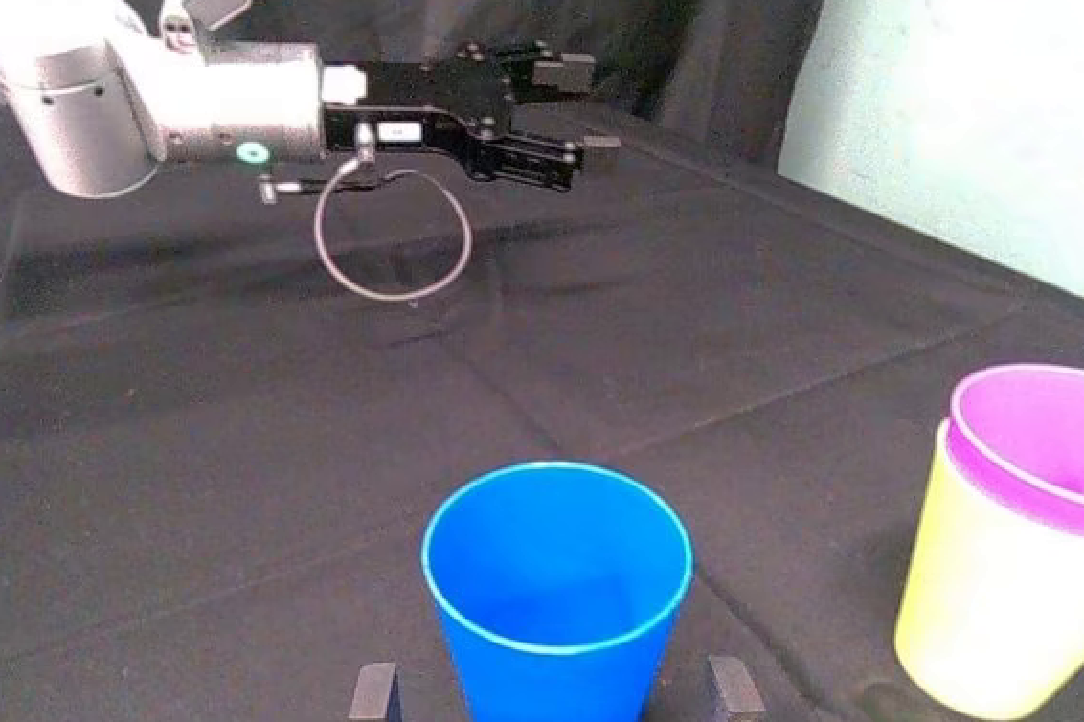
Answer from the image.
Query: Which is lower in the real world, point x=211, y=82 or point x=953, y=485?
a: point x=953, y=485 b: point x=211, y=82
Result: a
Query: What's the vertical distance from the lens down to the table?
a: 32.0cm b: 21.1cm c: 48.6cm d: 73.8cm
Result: b
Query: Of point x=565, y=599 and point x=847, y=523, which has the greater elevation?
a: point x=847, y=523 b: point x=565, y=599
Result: b
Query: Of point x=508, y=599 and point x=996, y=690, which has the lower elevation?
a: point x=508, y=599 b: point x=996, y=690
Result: b
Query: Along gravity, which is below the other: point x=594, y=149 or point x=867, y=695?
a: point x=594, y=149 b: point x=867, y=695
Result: b
